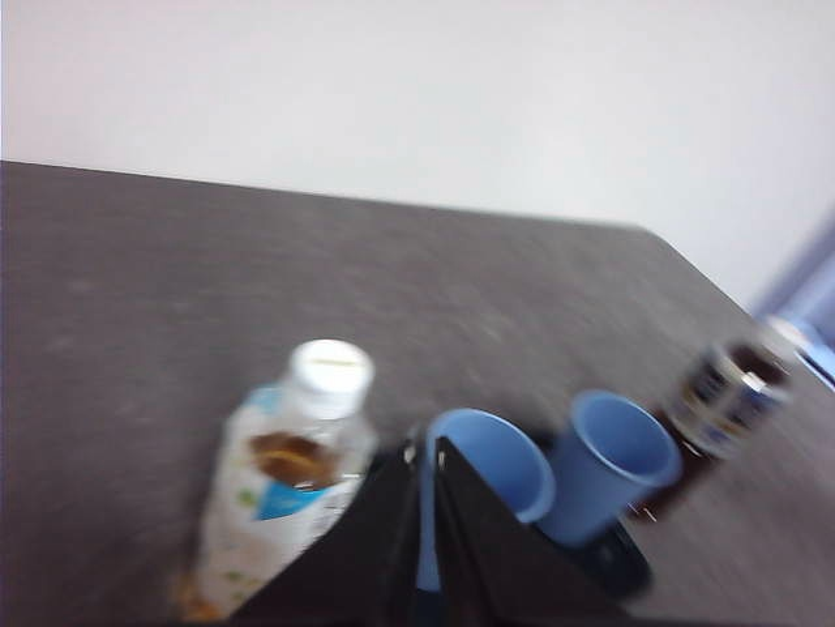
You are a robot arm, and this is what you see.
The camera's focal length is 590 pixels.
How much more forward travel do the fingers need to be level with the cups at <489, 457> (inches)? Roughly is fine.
9 in

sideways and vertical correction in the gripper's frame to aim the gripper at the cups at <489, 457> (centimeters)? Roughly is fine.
right: 4 cm; down: 16 cm

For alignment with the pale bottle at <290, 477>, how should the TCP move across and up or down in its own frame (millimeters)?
left: 56 mm; down: 74 mm

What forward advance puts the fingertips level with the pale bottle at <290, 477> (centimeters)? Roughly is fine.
10 cm

